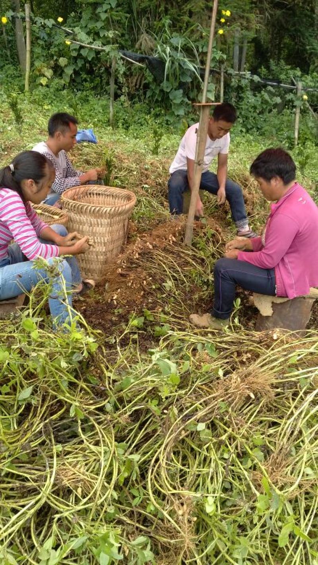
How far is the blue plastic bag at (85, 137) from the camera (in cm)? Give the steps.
Edge pixels: (75, 137), (96, 137)
Physical size ≈ 22.8 cm
Apparent size = 96 − 75 = 21 px
Focal length ≈ 470 px
Depth = focal length × physical size ÷ apparent size = 470 × 22.8 ÷ 21 = 510.3 cm
